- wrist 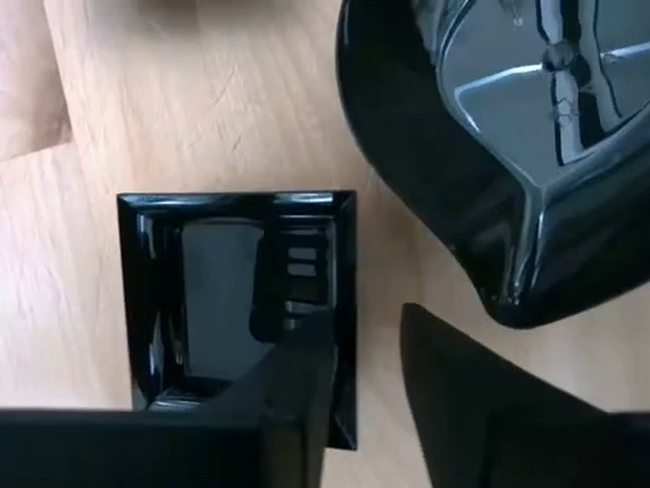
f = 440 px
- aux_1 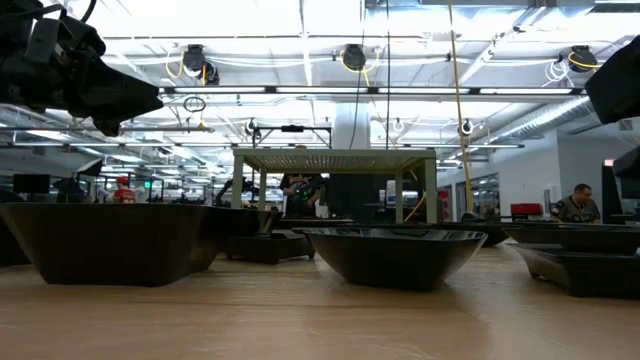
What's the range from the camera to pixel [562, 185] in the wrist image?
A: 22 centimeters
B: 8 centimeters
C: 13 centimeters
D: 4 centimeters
B
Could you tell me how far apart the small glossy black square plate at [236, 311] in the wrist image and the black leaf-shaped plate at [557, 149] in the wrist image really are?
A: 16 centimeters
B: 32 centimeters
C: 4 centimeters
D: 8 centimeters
D
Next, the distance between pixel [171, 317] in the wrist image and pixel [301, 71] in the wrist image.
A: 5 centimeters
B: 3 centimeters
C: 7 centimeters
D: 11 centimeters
C
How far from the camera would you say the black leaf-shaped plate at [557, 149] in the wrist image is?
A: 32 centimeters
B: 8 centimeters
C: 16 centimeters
B
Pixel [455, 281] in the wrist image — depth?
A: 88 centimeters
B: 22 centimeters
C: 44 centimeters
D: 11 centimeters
D
